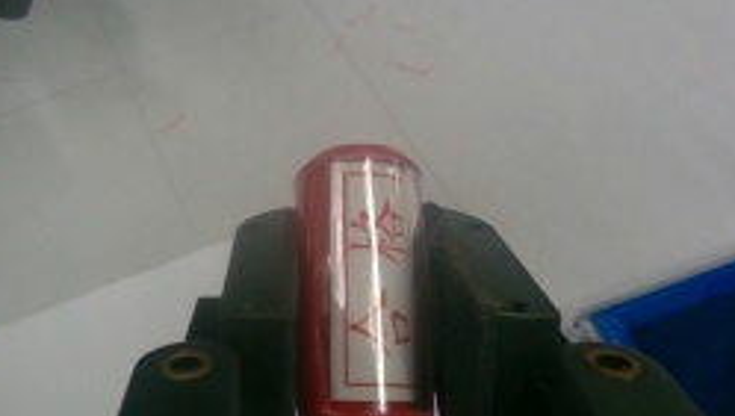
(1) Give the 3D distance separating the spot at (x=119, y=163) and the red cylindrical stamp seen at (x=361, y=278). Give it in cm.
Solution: 18.8 centimetres
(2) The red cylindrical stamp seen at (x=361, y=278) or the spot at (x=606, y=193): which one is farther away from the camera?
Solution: The spot at (x=606, y=193)
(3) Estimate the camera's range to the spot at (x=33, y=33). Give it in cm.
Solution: 28.8 centimetres
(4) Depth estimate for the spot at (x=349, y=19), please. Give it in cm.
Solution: 29.7 centimetres
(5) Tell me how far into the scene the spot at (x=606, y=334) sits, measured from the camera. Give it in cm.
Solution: 19.7 centimetres
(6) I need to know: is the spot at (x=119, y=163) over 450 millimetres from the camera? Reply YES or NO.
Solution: NO
